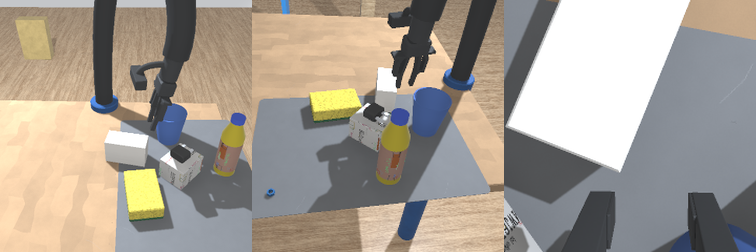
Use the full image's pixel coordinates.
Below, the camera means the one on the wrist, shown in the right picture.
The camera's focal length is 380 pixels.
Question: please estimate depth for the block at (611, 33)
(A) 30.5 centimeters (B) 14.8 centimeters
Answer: (B)

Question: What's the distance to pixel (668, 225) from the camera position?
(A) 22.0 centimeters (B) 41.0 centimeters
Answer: (A)

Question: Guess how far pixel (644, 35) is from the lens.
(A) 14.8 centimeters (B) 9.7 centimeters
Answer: (A)

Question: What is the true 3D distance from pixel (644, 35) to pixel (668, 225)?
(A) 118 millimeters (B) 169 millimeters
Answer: (A)

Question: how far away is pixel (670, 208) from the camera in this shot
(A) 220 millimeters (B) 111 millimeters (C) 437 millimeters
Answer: (A)

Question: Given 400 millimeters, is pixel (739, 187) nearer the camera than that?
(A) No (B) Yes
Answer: (B)

